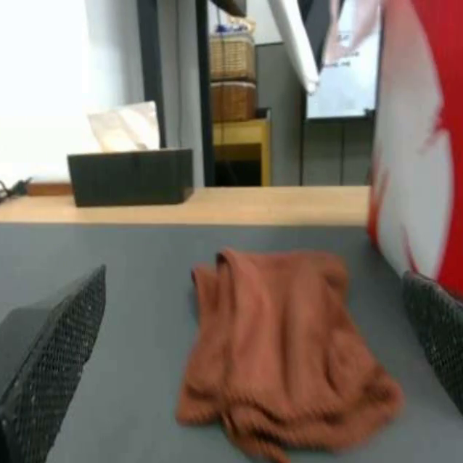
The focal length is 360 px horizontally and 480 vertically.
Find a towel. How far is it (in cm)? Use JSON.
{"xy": [279, 355], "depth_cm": 22.6}
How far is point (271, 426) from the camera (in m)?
0.19
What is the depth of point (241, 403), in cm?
19.6
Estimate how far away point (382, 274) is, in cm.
36.1
